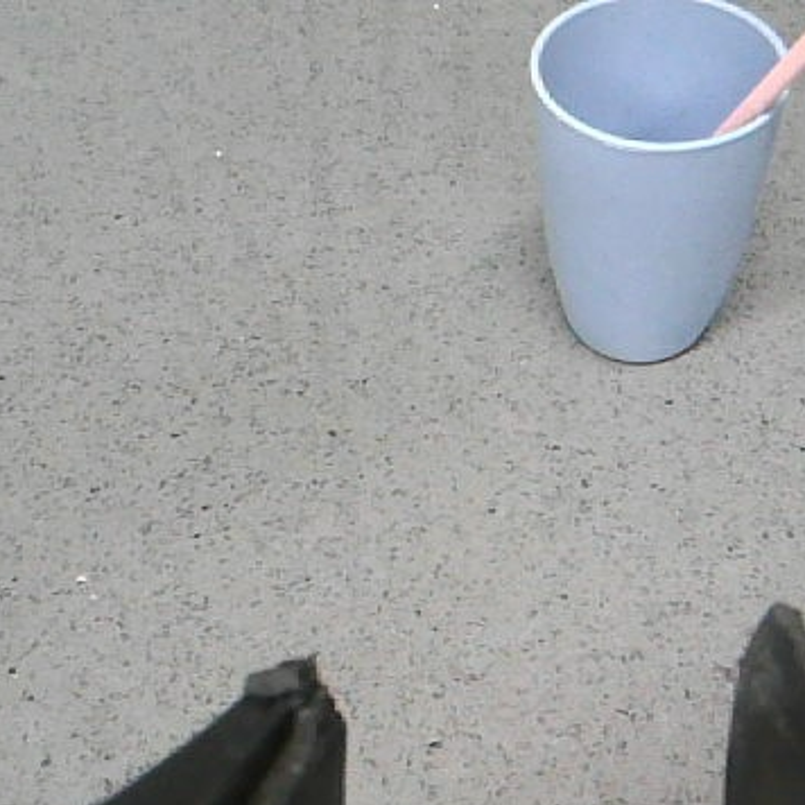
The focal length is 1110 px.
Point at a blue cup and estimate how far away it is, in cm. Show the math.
Position in the image: (650, 197)
Opposite edges: (543, 180), (760, 180)
Size in the image = 760 - 543 = 217 px
True size ≈ 6.7 cm
Distance from the camera = focal length · true size / size in the image = 1110 · 6.7 / 217 = 34.3 cm
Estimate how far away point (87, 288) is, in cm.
42.7
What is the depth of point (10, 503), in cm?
36.8
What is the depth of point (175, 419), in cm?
38.9
